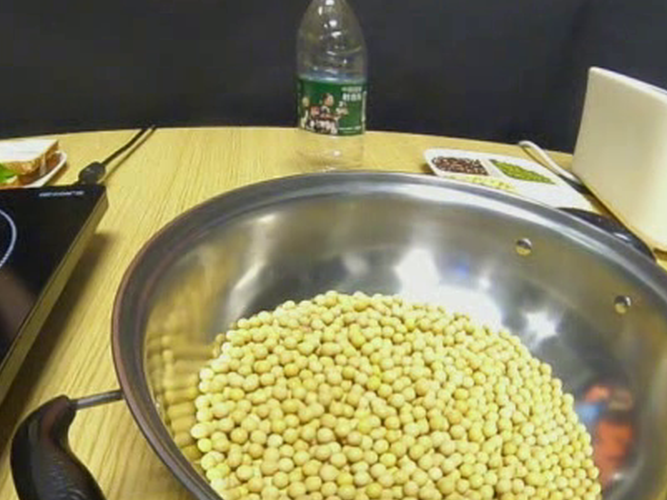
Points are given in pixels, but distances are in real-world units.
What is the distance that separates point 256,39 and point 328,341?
558mm

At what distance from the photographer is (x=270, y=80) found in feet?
2.297

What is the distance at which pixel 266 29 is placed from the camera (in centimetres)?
66.1

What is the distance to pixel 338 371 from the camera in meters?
0.242

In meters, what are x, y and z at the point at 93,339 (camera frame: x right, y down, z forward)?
(-0.129, 0.055, 0.262)

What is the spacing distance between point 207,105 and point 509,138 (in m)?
0.461

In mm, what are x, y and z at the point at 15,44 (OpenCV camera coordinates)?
(-406, -357, 606)

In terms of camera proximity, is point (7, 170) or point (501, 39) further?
point (501, 39)

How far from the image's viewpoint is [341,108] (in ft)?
1.489

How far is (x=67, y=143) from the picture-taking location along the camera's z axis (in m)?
0.604

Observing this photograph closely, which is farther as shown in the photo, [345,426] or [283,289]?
[283,289]

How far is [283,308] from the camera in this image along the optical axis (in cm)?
27.9

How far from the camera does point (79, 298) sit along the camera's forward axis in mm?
297

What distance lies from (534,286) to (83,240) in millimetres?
273

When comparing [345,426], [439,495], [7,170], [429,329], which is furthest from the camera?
[7,170]

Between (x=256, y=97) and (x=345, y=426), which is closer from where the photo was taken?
(x=345, y=426)

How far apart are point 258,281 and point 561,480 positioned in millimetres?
188

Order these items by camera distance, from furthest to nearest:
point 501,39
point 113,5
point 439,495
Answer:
point 501,39
point 113,5
point 439,495

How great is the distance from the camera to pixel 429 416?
224mm

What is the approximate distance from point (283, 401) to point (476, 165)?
17.80 inches

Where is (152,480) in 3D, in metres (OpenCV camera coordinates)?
(-0.068, 0.106, 0.186)

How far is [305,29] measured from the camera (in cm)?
42.9

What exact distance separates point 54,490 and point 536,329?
266 millimetres
